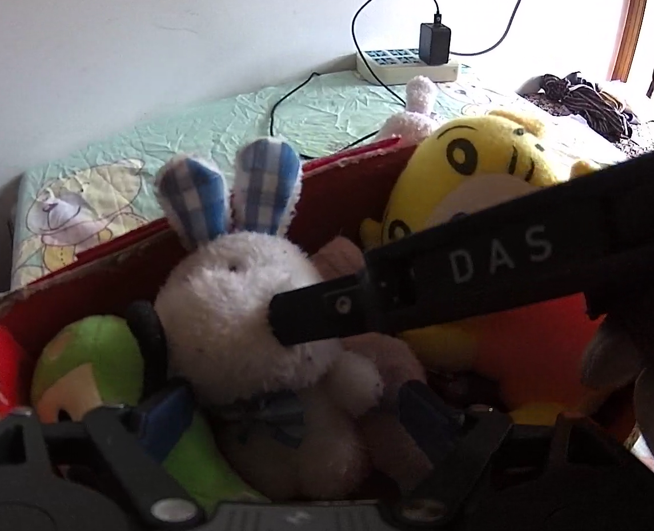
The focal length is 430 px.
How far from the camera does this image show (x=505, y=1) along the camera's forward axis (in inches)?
29.17

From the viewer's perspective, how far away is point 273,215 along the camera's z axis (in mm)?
182

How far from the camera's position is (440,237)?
0.073 meters

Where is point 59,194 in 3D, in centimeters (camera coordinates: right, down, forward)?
(-30.9, -8.6, 42.0)

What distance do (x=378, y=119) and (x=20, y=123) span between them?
484 mm

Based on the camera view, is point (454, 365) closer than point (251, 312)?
No

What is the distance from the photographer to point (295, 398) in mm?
146

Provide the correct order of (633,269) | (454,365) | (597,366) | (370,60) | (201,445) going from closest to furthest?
(633,269)
(597,366)
(201,445)
(454,365)
(370,60)

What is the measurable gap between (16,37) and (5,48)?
0.020 m

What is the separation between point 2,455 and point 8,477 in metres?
0.020

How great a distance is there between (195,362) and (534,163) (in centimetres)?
16.6

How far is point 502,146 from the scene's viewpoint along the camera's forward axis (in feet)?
0.599

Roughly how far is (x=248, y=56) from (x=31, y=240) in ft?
1.308

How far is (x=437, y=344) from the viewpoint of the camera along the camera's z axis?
20.9cm

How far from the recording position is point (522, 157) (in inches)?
7.00

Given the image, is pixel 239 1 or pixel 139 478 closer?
pixel 139 478

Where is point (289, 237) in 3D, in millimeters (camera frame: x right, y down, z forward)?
(-20, -15, 222)

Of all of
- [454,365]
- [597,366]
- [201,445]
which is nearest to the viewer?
[597,366]

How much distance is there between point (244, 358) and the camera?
133mm

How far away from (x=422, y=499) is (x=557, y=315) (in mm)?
143

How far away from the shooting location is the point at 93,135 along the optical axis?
510 mm

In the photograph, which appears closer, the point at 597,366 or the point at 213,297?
the point at 597,366

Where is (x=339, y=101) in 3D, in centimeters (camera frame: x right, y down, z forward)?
(2.0, -23.4, 57.5)
